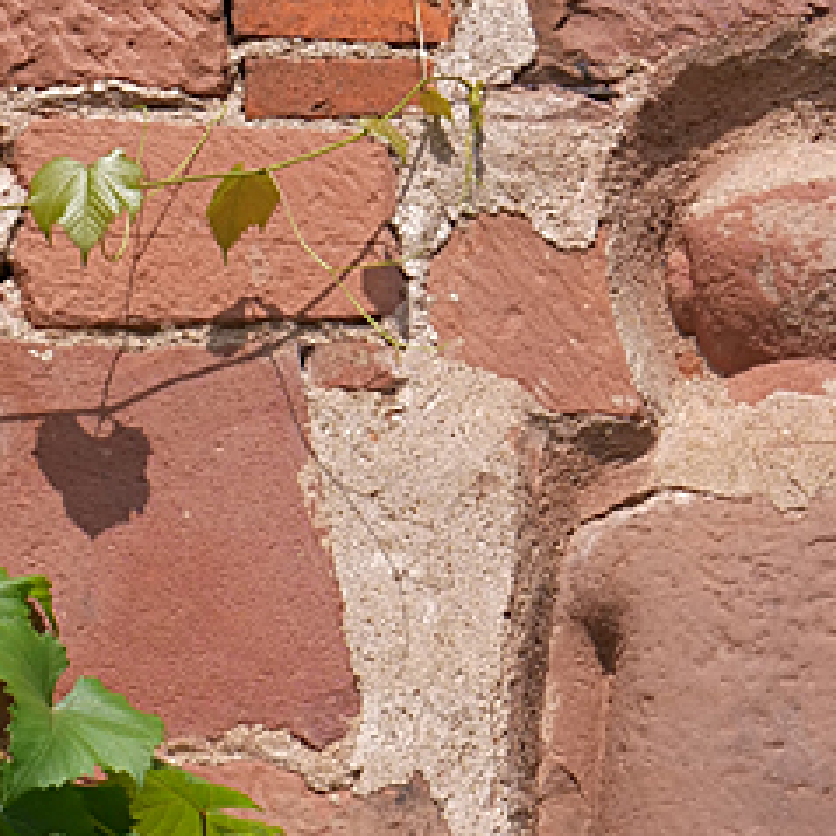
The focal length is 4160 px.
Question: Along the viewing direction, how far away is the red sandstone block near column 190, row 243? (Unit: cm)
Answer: 368 cm

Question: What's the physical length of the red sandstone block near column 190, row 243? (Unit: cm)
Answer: 33 cm

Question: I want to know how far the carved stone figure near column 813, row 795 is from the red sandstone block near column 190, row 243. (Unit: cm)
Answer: 74 cm

